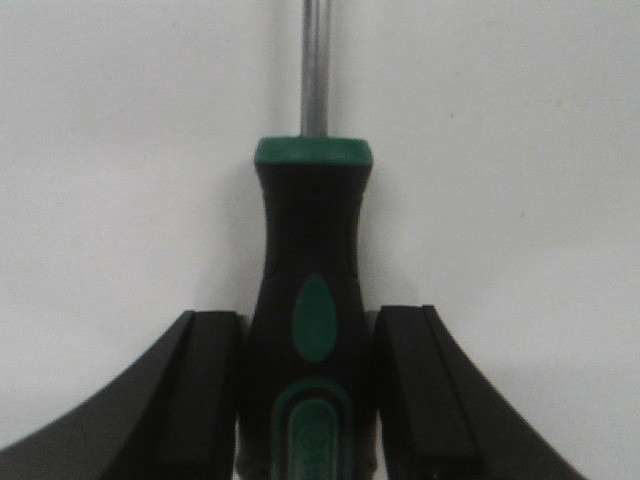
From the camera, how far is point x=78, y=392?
12.6 cm.
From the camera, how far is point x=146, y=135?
11.6 cm.
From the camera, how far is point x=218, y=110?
11.5 cm.
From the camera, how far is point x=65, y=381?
12.5 cm.
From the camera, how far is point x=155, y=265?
12.1 cm.
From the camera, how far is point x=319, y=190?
9.6 cm.
